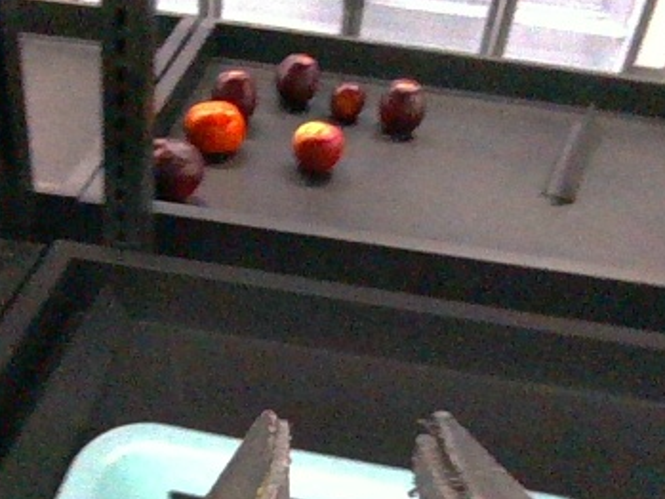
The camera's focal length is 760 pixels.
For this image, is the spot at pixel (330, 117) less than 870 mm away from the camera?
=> no
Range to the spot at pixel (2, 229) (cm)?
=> 76.5 cm
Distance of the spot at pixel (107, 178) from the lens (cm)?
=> 73.1 cm
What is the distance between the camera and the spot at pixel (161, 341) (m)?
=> 0.761 m
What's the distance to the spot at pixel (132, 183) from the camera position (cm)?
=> 73.0 cm
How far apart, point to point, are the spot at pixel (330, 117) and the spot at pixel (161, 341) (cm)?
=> 70.9 cm
